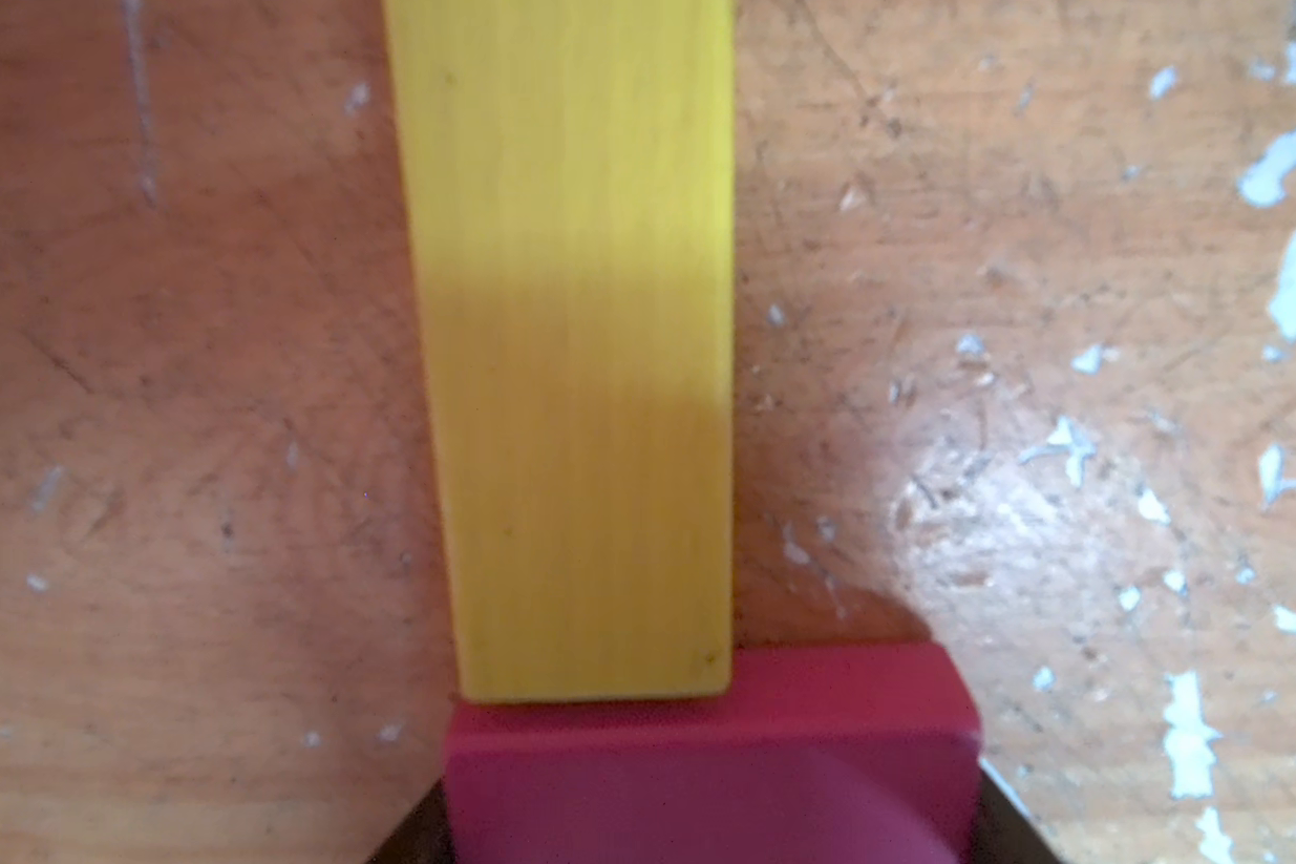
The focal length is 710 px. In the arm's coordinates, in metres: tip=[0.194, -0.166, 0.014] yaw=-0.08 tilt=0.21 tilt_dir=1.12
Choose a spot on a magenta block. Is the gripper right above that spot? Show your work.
Magenta block: pixel (703, 803)
Going straight down, the gripper lands at: (710, 800)
Gap right in the picture ≈ -0.002 m
Gap up in the picture ≈ 0.013 m
Picture right, in the arm's axes = (cos(yaw), sin(yaw)) = (cos(-0.08), sin(-0.08)) = (0.997, -0.080)
Picture up, in the arm's axes = (-sin(yaw), cos(yaw)) = (0.080, 0.997)
Move = gap right * picture right + gap up * picture up = -0.002 * (0.997, -0.080) + 0.013 * (0.080, 0.997) = (-0.001, 0.013) m
New position = tip + move = (0.194, -0.166) + (-0.001, 0.013) = (0.193, -0.153) m
Length of the move = sqrt((-0.001)^2 + 0.013^2) = 0.013 m
Lined up (within 0.02 m)? 0.013 < 0.02, so yes
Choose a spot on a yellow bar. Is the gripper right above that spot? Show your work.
Yellow bar: pixel (573, 226)
Going straight down, the gripper lands at: (710, 800)
Gap right in the picture ≈ -0.013 m
Gap up in the picture ≈ 0.072 m
Picture right, in the arm's axes = (cos(yaw), sin(yaw)) = (cos(-0.08), sin(-0.08)) = (0.997, -0.080)
Picture up, in the arm's axes = (-sin(yaw), cos(yaw)) = (0.080, 0.997)
Move = gap right * picture right + gap up * picture up = -0.013 * (0.997, -0.080) + 0.072 * (0.080, 0.997) = (-0.007, 0.073) m
New position = tip + move = (0.194, -0.166) + (-0.007, 0.073) = (0.187, -0.093) m
Length of the move = sqrt((-0.007)^2 + 0.073^2) = 0.073 m
Lined up (within 0.02 m)? 0.073 >= 0.02, so no
